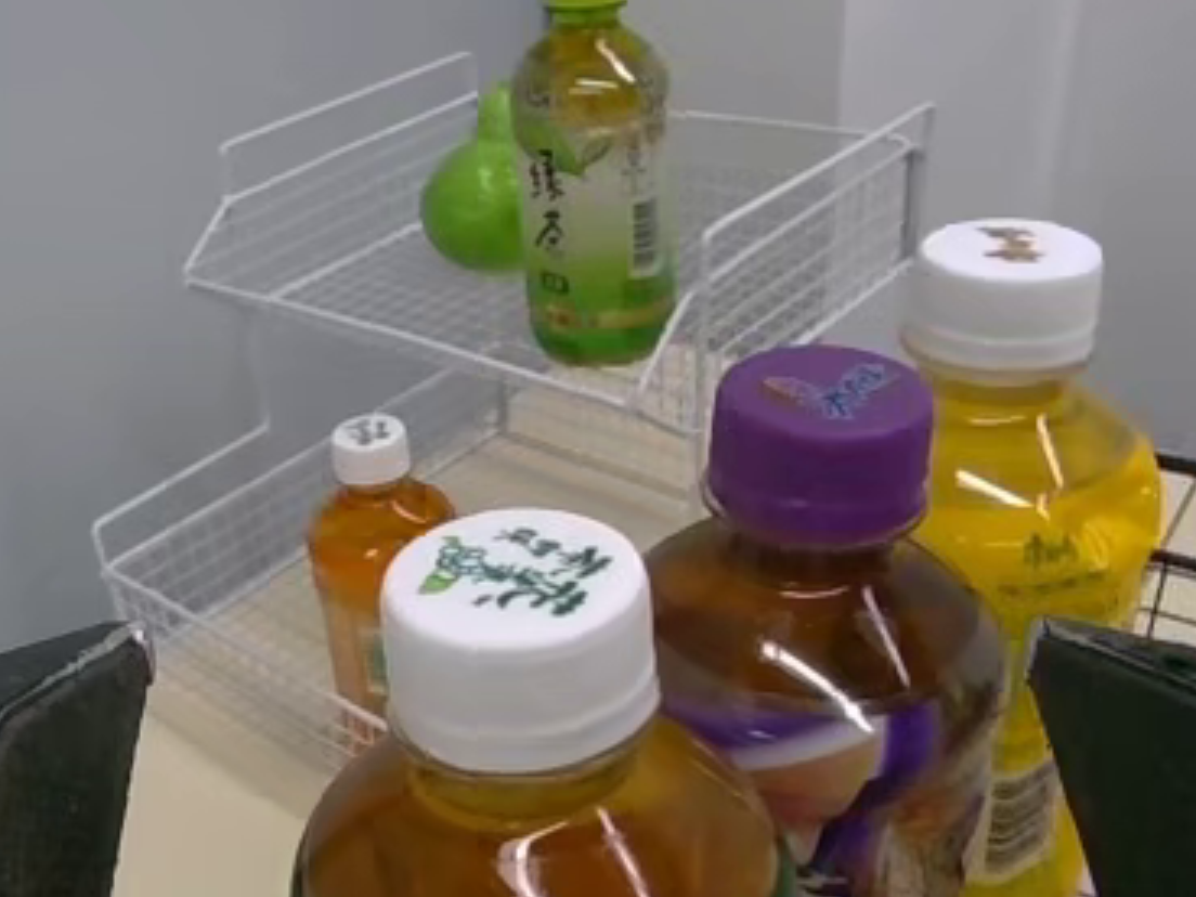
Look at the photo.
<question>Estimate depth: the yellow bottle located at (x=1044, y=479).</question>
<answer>~21.5 cm</answer>
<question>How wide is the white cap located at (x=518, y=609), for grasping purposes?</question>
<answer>~3.0 cm</answer>
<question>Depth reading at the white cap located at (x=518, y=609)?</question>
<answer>~14.0 cm</answer>
